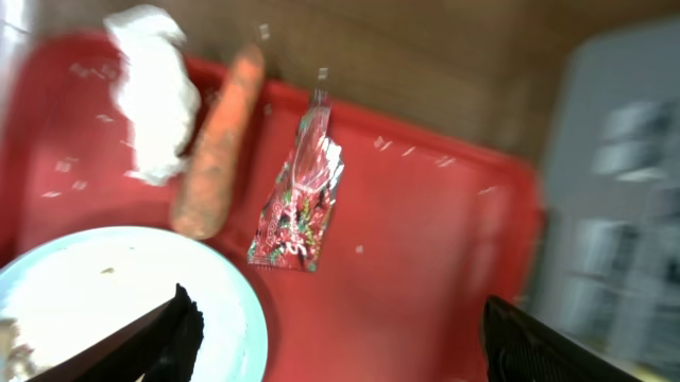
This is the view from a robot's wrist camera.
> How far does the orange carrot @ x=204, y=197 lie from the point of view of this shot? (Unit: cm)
21.7 centimetres.
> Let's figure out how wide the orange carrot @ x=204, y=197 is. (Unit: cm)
2.5 centimetres.
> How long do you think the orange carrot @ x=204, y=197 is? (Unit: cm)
12.9 centimetres.
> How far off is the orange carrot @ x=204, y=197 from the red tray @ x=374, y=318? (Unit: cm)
17.8 centimetres.
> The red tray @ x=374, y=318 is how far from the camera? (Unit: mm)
301 millimetres.
